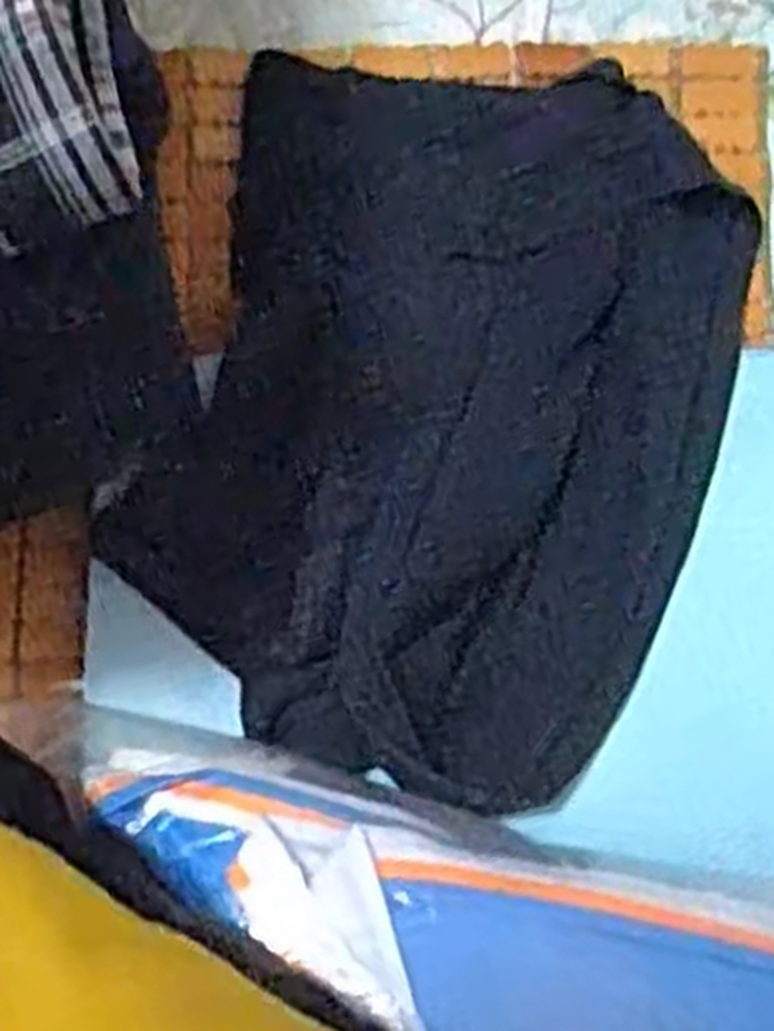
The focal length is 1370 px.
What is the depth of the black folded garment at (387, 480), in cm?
53.9
